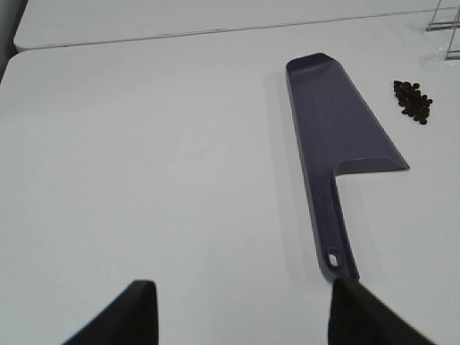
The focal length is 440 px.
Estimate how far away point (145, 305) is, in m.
0.105
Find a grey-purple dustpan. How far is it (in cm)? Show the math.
Location: (338, 125)
Endpoints: (304, 173), (401, 156)
Apparent size = √((401 - 304)² + (173 - 156)²) = 98 px
Actual size ≈ 11.2 cm
Depth = focal length × actual size / apparent size = 440 × 11.2 / 98 = 50.3 cm
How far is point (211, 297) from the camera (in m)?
0.398
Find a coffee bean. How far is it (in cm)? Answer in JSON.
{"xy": [414, 100], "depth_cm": 54.1}
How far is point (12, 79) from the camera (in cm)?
61.2
